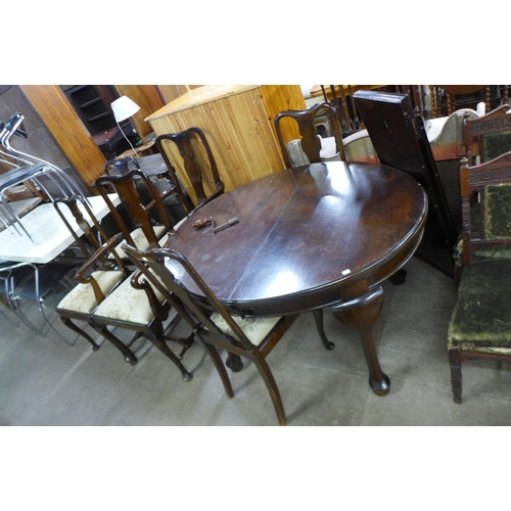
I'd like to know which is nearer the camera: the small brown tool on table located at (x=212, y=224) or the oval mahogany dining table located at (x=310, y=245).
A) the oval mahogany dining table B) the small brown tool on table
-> A
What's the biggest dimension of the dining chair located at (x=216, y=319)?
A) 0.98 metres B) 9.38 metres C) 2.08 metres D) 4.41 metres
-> A
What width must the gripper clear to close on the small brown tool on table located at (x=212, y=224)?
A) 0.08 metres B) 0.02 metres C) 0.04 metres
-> A
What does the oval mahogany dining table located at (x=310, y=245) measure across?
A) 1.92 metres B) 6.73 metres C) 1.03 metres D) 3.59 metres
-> C
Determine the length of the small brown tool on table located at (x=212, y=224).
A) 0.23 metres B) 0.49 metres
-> A
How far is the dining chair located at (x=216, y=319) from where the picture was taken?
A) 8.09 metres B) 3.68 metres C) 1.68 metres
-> C
